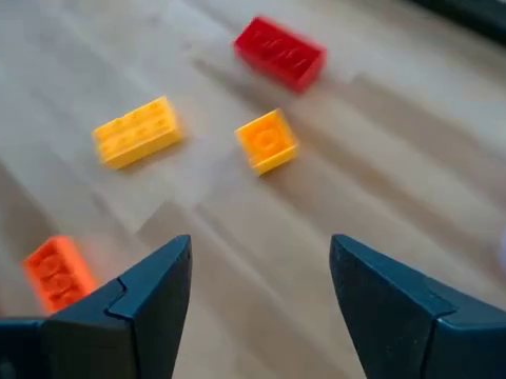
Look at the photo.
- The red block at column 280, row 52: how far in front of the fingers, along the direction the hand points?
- It's 18.0 cm.
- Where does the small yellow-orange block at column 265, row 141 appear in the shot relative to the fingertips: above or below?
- In the shot, the small yellow-orange block at column 265, row 141 is above the fingertips.
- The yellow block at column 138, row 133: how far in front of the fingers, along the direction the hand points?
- It's 16.6 cm.
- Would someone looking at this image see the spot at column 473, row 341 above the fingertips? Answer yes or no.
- No.
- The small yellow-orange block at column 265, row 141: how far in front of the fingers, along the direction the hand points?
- It's 14.0 cm.
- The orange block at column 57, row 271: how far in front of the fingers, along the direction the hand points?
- It's 11.5 cm.
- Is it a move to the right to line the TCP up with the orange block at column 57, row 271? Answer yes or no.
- No.
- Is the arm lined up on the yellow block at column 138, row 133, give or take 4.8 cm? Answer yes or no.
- No.
